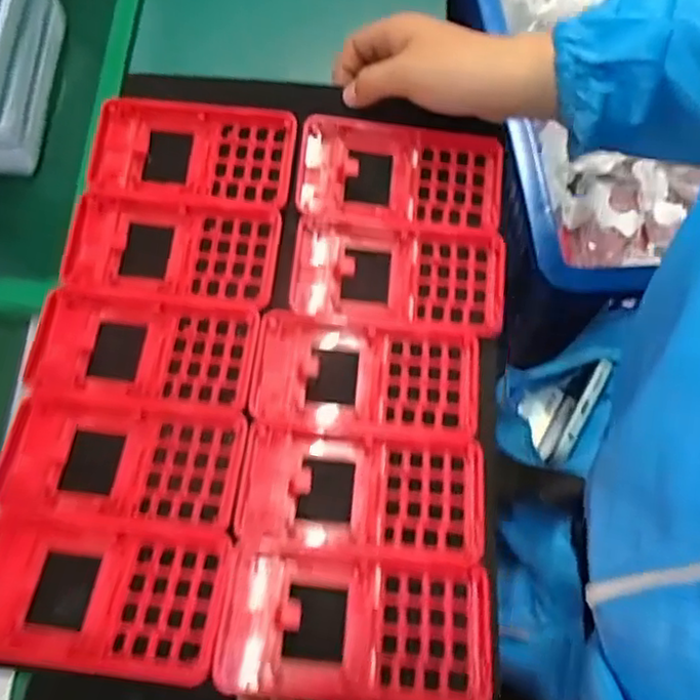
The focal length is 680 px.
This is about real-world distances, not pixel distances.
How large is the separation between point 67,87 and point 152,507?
43.4 cm

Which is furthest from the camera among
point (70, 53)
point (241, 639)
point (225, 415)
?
point (70, 53)

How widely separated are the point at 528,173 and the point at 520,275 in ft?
0.675

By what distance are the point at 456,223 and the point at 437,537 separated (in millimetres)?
183

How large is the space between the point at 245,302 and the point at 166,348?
52 mm

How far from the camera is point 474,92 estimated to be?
388 millimetres

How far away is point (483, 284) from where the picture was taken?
0.403m

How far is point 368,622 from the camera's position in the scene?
1.091 feet

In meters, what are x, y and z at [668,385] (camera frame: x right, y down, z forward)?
(0.113, 0.012, 0.239)

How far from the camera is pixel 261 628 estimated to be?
324mm

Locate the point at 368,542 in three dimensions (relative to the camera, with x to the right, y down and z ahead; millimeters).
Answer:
(9, 96, 348)

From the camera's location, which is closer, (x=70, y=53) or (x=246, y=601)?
(x=246, y=601)

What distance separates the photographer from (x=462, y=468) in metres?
0.366

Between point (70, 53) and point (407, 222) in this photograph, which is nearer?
point (407, 222)

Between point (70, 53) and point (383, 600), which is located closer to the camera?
point (383, 600)

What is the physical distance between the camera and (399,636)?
331mm

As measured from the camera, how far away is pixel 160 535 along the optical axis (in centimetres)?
34.4

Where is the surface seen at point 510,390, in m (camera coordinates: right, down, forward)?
(0.106, 0.026, 0.445)

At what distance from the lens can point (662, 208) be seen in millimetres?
626

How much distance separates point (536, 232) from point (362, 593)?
302 mm

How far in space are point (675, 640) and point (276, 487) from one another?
0.674 feet

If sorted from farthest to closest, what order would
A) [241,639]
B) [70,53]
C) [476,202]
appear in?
[70,53]
[476,202]
[241,639]

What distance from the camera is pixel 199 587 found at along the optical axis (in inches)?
13.28
